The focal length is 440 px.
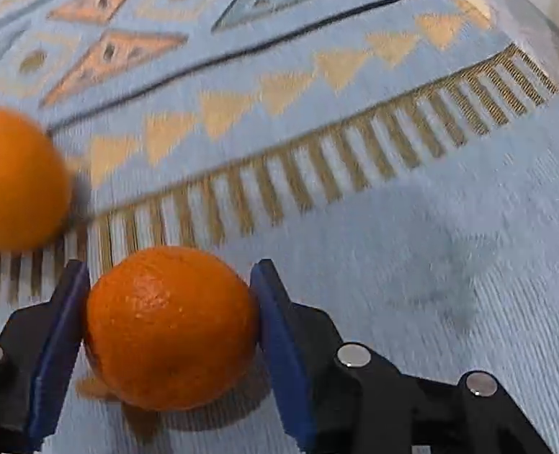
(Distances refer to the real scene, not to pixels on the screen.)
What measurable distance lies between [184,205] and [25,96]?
12.8 centimetres

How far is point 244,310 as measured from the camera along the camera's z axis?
109 mm

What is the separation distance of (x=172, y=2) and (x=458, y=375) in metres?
0.224

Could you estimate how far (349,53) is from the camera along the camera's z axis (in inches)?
7.21

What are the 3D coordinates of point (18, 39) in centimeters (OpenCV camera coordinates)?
(-16.6, -12.0, 23.3)

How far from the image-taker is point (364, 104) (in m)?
0.169

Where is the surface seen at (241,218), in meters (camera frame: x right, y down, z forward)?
(-0.013, -0.003, 0.156)

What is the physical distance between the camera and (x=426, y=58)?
17.5 cm

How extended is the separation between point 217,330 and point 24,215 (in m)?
0.084

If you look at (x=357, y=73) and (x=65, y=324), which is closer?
(x=65, y=324)

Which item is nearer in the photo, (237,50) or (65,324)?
(65,324)

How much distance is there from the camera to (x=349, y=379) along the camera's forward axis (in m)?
0.081

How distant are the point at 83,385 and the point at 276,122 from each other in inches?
4.77

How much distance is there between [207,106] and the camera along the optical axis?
183mm

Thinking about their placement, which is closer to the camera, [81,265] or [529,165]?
[81,265]

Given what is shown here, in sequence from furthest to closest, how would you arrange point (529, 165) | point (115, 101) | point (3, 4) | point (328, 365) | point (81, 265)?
point (3, 4) → point (115, 101) → point (529, 165) → point (81, 265) → point (328, 365)

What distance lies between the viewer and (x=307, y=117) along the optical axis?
0.561 ft

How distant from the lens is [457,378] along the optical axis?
0.120 m

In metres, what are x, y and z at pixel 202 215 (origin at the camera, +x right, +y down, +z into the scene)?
(-0.028, -0.004, 0.158)

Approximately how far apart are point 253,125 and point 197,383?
0.349ft

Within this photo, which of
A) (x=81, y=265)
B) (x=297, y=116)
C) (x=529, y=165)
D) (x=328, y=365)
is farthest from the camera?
(x=297, y=116)

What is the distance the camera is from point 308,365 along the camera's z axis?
0.278 feet

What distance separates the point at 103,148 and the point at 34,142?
4.8cm
